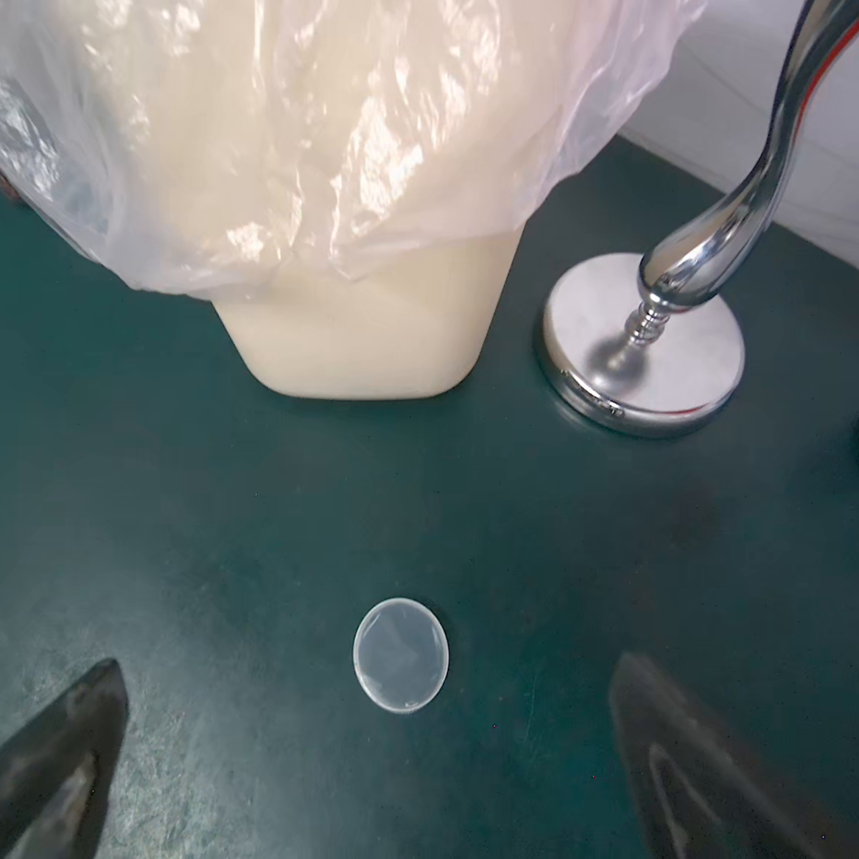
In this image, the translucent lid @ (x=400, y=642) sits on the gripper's right.
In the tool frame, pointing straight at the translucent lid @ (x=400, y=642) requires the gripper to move down.
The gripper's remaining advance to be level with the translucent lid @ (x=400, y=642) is 14.6 centimeters.
